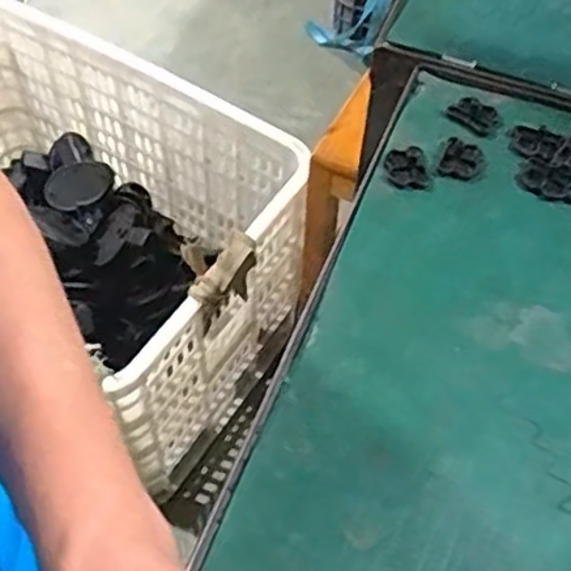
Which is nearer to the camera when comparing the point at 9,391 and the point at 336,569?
the point at 9,391

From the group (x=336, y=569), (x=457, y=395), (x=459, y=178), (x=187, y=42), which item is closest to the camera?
(x=336, y=569)

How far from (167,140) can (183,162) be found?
0.129 feet

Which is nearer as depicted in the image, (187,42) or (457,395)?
(457,395)

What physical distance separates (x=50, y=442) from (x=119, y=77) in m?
0.902

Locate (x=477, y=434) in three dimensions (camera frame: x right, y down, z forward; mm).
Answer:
(95, 74, 380)

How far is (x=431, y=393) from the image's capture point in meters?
0.394

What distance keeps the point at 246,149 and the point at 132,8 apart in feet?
3.403

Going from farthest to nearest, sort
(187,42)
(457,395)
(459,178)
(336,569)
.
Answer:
(187,42) → (459,178) → (457,395) → (336,569)

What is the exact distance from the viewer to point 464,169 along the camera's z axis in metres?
0.472

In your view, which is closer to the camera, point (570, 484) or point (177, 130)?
point (570, 484)

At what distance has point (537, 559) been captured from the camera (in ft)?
1.138

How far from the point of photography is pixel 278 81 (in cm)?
167.2

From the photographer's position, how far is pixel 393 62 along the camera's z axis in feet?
1.753

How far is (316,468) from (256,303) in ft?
2.224

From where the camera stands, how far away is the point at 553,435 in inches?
14.98

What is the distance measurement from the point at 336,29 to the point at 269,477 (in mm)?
1448

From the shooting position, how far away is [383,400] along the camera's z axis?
393 millimetres

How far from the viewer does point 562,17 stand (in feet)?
1.891

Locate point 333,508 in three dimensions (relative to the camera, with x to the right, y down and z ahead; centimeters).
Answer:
(2.3, 10.5, 36.0)

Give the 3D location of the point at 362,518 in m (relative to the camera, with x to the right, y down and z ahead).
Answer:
(0.036, 0.108, 0.357)

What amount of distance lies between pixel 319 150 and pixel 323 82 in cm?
76.8

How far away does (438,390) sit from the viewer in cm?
39.5
